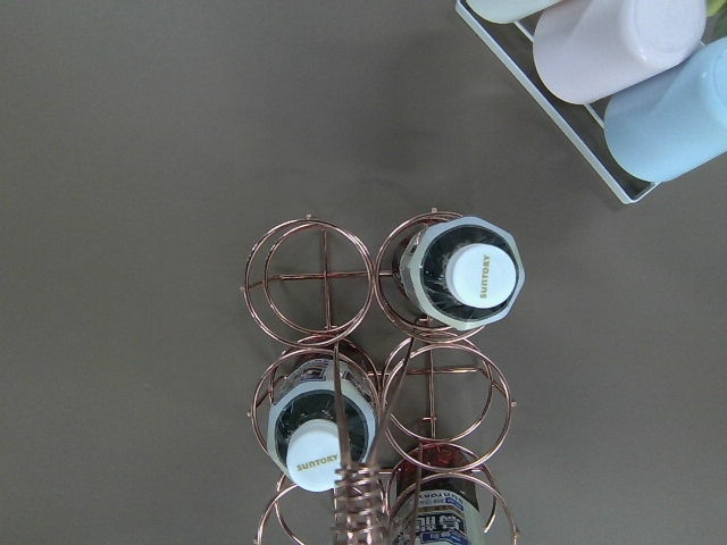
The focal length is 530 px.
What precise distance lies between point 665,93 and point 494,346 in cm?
24.4

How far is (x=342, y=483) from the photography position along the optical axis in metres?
0.234

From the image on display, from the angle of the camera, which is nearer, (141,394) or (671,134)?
(671,134)

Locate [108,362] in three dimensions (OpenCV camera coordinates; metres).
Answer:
(-0.232, 0.079, 0.479)

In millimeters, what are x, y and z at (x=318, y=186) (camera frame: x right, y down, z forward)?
(-40, -79, 467)

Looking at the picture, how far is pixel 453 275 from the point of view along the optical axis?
0.834 ft

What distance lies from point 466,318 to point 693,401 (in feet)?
0.994

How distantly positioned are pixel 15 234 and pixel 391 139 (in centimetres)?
35.0

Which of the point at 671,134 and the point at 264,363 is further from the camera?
the point at 264,363

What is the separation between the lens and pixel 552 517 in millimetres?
471

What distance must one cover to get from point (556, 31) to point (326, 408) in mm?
276

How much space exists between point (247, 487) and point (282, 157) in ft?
0.982

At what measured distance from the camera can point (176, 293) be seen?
1.558 ft

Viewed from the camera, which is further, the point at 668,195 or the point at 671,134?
the point at 668,195

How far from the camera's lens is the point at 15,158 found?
0.474m

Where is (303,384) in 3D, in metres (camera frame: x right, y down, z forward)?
(-0.035, 0.064, 0.310)

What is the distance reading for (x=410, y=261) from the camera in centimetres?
29.9

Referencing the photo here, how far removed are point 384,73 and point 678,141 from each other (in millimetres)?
249

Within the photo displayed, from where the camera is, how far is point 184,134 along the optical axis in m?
0.469

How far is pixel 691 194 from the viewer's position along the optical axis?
0.456m

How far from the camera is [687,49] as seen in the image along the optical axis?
0.915ft
